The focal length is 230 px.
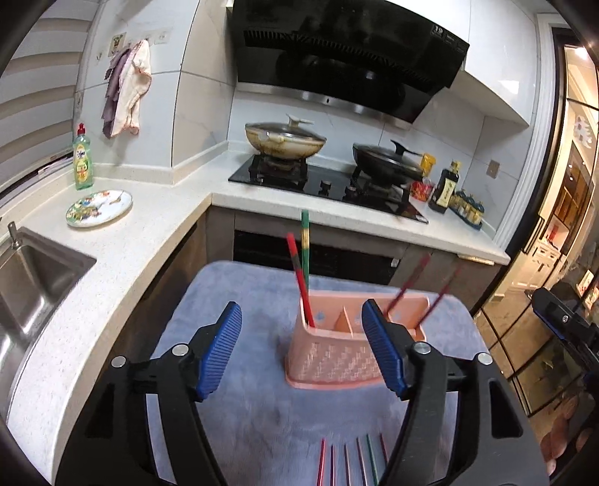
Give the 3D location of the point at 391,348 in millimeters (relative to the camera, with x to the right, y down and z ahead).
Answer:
(35, 41, 77)

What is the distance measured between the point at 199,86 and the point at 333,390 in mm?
900

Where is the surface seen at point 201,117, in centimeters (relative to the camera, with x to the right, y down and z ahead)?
(-36.3, -46.1, 70.2)

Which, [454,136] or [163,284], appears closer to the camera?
[163,284]

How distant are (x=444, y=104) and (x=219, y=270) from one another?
4.542 ft

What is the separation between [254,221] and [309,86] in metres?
0.696

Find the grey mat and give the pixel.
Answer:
[232, 295]

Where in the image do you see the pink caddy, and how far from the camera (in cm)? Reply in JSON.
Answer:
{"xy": [348, 355], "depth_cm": 24.4}

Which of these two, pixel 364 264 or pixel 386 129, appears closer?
pixel 364 264

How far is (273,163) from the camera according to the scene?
2.872 ft

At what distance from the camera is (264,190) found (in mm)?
718

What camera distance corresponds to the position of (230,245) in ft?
2.482

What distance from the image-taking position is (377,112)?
3.115ft

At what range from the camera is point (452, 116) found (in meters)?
0.973

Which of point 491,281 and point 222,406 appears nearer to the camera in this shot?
point 222,406

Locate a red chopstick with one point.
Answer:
(300,279)

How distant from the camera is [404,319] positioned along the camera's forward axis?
12.22 inches

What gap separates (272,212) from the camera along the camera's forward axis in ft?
2.206

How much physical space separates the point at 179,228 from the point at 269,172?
46.7cm

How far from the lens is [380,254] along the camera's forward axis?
0.768 metres
